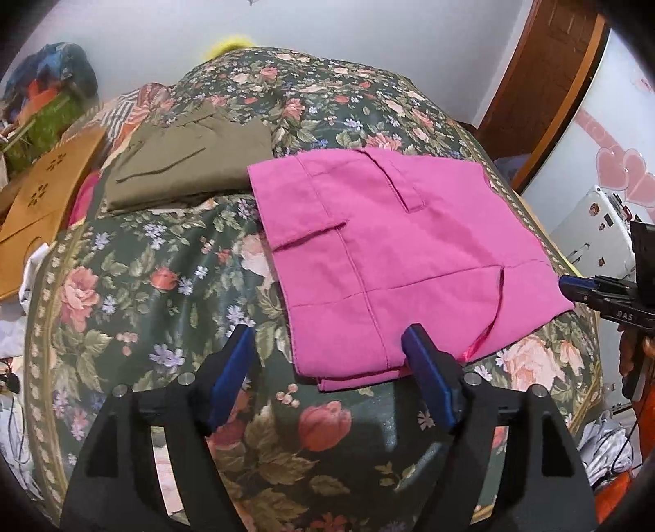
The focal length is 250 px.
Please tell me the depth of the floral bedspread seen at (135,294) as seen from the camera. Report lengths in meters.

0.153m.

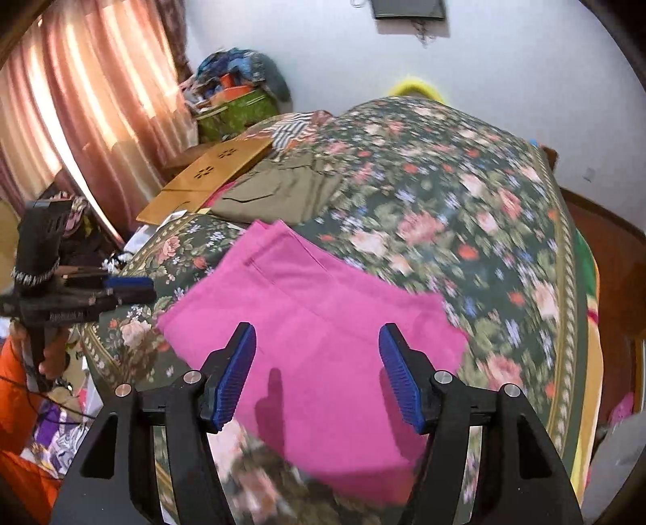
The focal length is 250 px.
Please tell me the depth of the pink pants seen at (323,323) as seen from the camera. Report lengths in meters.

0.172m.

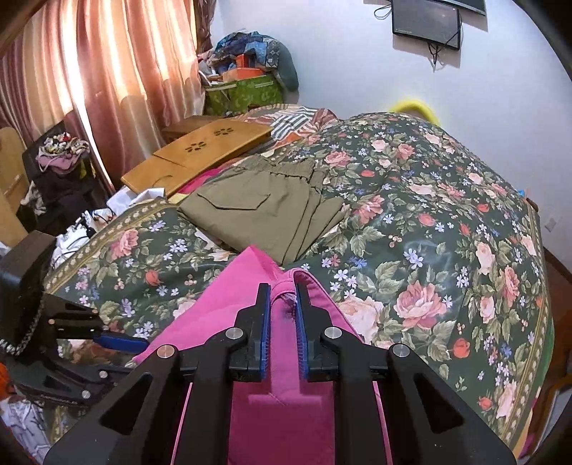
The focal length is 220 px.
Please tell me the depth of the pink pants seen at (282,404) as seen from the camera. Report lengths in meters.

0.089m.

